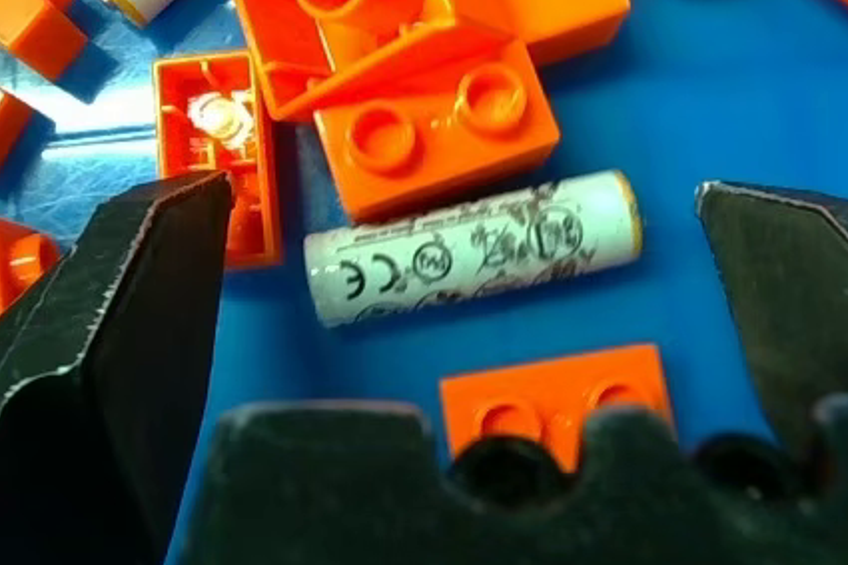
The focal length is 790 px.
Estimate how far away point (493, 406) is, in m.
0.102
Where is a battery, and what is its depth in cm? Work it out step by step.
Position in the image: (571, 226)
Edges: (310, 284), (638, 213)
Size in the image = √((638 - 310)² + (284 - 213)²) = 336 px
Real size ≈ 4.5 cm
Distance from the camera = focal length · real size / size in the image = 790 · 4.5 / 336 = 10.6 cm
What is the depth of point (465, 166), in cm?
10.2
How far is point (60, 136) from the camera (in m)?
0.120
